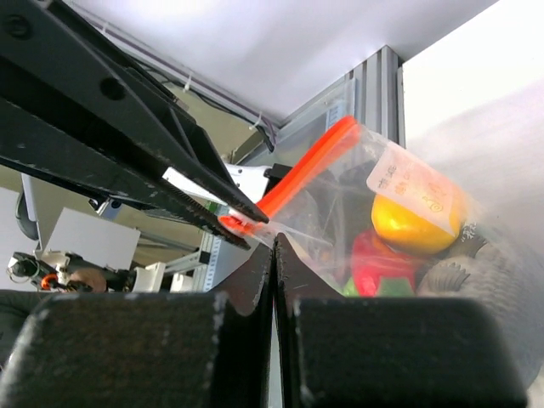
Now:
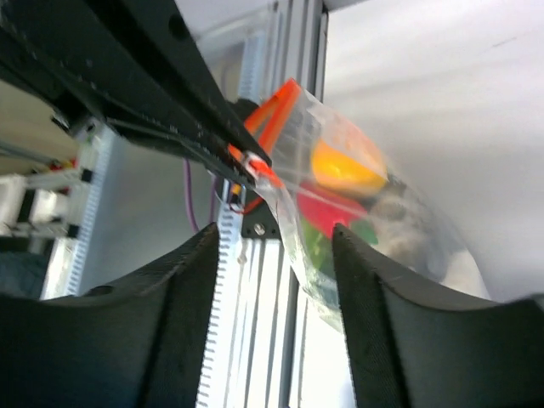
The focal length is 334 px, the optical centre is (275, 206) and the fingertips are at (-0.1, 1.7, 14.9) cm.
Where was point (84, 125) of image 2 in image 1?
[107, 203]
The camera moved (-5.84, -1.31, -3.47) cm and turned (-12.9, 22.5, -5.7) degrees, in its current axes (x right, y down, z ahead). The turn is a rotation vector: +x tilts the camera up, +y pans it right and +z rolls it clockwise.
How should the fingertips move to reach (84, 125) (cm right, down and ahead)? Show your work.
Match in image 1: (107, 203)
Lens distortion: small
Corrected for the turn = (107, 203) rotated by (12.9, -22.5, 5.7) degrees = (-120, 77)
Parallax in x = -120 − 84 = -204 px
Pixels from centre = -120 − 275 = -395 px
Depth = (focal length × move right − pixels from centre × move ahead) / parallax = (334 × (-5.84) − (-395) × (-3.47)) / (-204) = (-1950.56 − 1370.65) / (-204) = -3321.21 / (-204) = 16.3 cm
Right of the camera ≈ -9.5 cm
Down from the camera ≈ -4.0 cm
Offset = (right, down, depth) − fingertips = (-9.5, -4.0, 16.3) − (-0.1, 1.7, 14.9) = (-9.4, -5.7, 1.4) cm
Between the fingers? no
